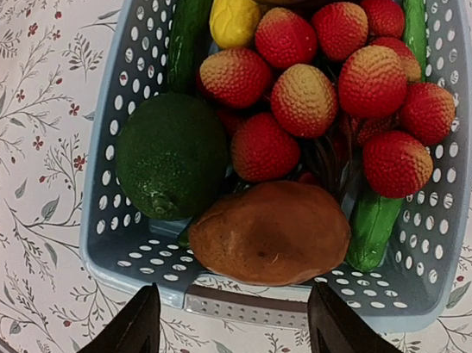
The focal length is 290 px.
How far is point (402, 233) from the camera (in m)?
0.178
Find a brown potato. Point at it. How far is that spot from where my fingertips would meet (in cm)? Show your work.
Where the fingertips would meet: pixel (233, 298), depth ≈ 9.3 cm
Brown potato: pixel (271, 232), depth ≈ 13.1 cm
Ahead = object depth - fingertip depth = 13.1 - 9.3 = 3.8 cm
Right of the fingertips ≈ 1.8 cm
Down from the fingertips ≈ -1.4 cm
Total distance = √(ahead² + right² + down²) = √(3.8² + 1.8² + (-1.4)²) = 4.4 cm
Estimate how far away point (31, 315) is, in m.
0.235
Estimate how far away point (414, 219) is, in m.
0.166
